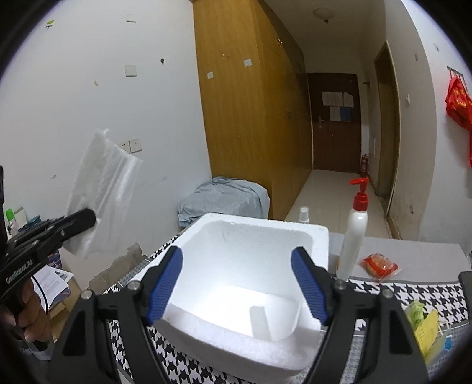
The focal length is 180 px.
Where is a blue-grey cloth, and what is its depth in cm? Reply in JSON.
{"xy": [224, 198], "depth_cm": 132.7}
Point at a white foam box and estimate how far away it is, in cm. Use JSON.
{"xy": [251, 233], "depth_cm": 24.2}
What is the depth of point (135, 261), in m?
1.024
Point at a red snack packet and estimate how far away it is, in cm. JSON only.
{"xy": [379, 264], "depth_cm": 27.2}
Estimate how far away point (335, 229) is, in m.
1.644
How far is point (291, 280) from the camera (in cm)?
24.1
